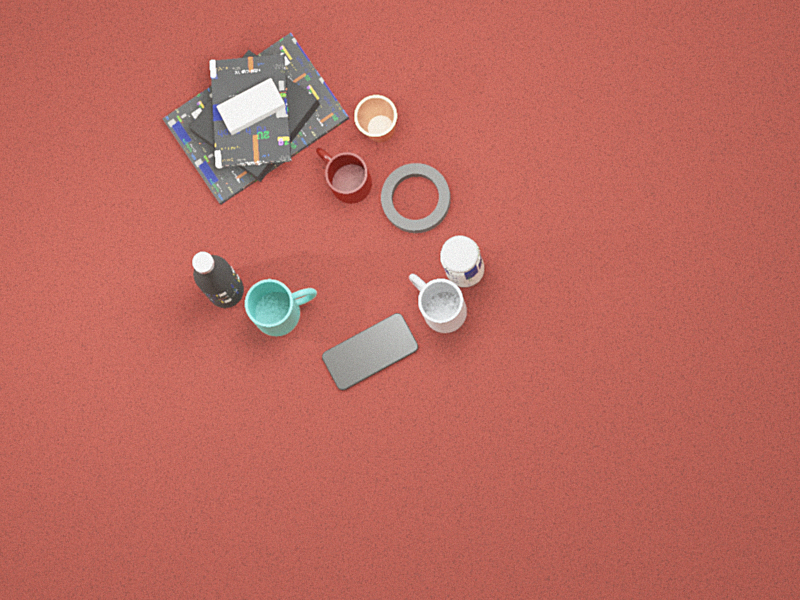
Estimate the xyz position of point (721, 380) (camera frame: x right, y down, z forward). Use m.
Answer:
(0.504, 0.126, 4.569)

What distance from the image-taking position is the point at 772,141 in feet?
15.193

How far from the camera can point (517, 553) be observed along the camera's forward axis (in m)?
4.550

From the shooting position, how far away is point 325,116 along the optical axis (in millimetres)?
4691

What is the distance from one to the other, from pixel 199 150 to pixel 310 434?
0.496 m

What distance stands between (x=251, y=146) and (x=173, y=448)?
49.6 cm

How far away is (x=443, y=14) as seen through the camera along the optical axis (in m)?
4.719

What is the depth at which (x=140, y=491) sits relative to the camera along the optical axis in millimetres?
4623

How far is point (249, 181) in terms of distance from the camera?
184.37 inches

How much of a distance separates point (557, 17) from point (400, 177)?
1.201ft

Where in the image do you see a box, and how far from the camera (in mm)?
(251,106), 4627 mm

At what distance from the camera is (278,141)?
463.7 centimetres

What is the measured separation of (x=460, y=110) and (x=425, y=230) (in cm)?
20.6

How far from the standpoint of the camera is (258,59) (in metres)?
4.665

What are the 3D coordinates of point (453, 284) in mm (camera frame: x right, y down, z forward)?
(83, -24, 4539)

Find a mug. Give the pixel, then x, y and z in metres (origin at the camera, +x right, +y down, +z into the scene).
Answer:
(347, 176), at (-0.084, -0.198, 4.681)
